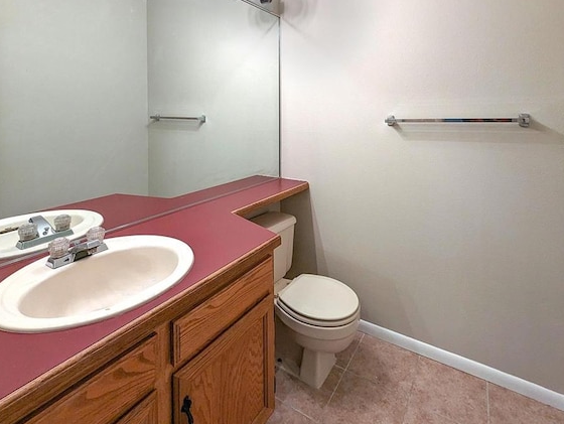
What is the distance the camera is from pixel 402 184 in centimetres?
174

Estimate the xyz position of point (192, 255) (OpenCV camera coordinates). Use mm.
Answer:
(-264, 127, 976)

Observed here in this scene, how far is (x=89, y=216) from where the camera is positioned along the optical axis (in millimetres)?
1172

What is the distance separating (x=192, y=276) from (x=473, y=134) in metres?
1.39

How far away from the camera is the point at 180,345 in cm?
82

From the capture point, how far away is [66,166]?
3.67 feet

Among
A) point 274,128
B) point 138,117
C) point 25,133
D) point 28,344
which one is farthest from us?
point 274,128

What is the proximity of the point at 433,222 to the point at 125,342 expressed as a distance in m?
1.50

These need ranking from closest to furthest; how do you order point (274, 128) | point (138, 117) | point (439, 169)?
1. point (138, 117)
2. point (439, 169)
3. point (274, 128)

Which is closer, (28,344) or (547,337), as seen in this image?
(28,344)

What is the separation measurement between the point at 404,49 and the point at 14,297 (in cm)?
180

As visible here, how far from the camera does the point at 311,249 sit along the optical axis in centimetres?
213

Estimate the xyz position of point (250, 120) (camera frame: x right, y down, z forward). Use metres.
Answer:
(-0.20, -0.58, 2.04)

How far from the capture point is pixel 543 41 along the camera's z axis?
1.32 m

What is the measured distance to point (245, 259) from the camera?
1008 mm

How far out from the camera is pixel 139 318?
69 cm

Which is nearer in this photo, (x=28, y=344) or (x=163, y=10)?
(x=28, y=344)

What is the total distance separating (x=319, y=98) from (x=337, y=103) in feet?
0.41

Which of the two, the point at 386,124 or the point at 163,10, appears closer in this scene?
the point at 163,10

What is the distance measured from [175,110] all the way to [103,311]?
3.61 feet

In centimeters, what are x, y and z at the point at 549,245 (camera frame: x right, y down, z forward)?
(114, 14, 144)

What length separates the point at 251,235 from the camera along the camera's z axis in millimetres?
1179

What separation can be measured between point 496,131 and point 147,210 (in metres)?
1.55
